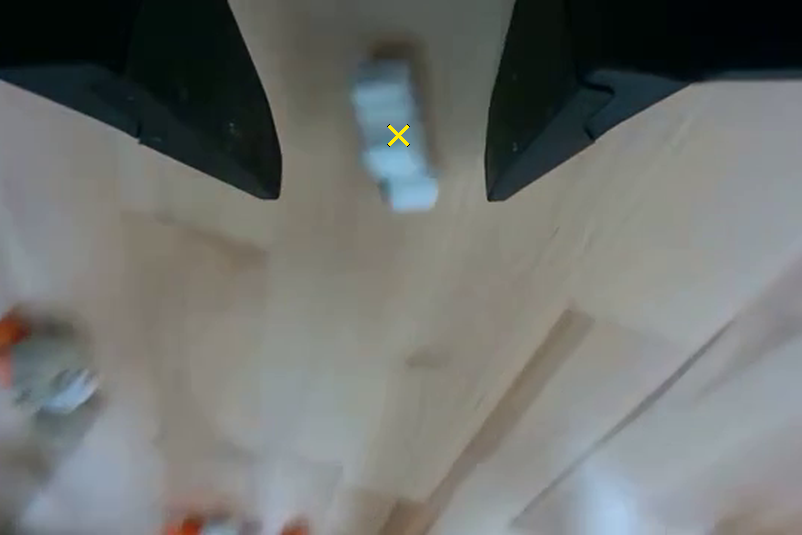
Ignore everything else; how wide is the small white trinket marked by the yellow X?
around 14mm
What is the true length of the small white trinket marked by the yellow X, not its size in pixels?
around 35mm
